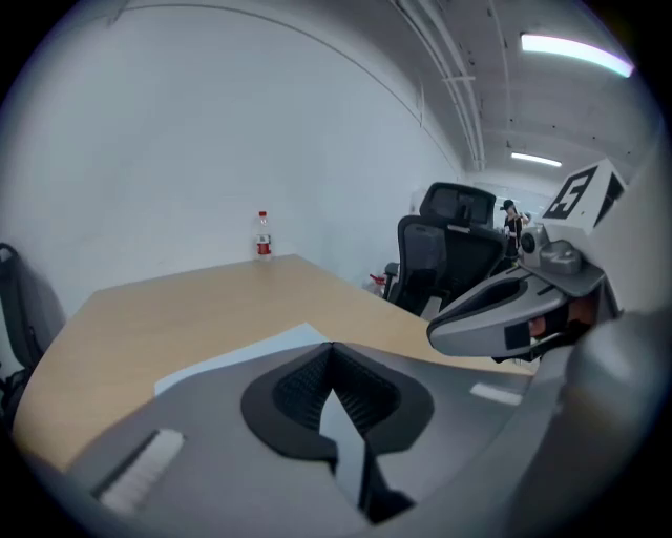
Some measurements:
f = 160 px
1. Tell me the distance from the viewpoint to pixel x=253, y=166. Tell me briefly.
58 cm from the camera.
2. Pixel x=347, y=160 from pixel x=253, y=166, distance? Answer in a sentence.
It's about 58 cm.
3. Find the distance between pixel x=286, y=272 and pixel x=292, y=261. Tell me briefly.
Looks like 15 cm.
